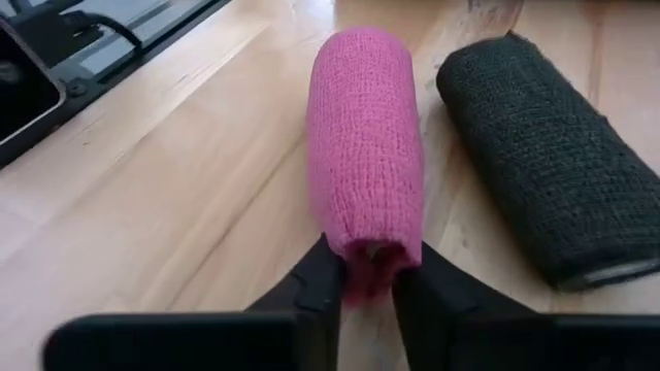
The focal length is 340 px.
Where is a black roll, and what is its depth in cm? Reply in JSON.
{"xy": [532, 155], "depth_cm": 10.3}
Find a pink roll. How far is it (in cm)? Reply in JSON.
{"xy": [366, 134], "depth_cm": 9.6}
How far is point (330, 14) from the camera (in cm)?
21.1
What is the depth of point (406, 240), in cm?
7.9
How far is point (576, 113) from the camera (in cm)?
11.1
